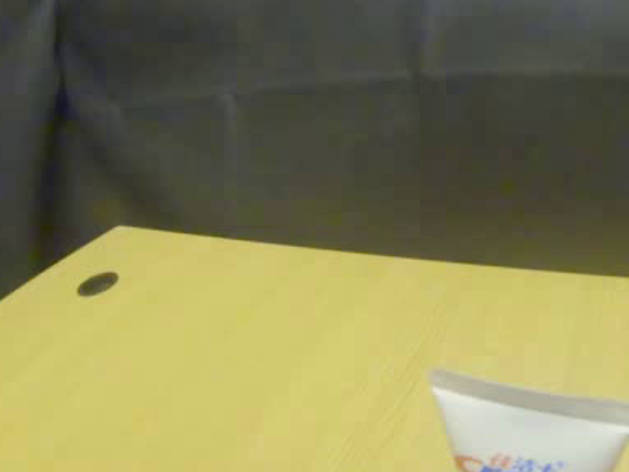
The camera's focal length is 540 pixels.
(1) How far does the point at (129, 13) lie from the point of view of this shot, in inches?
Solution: 27.9 in.
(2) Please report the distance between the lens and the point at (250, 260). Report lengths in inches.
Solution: 22.0 in.
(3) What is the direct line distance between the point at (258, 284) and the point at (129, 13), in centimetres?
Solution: 53.6 cm.
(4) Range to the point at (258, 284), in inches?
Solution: 19.7 in.
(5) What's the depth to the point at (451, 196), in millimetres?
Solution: 525 mm.
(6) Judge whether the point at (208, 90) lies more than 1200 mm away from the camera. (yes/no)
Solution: No.
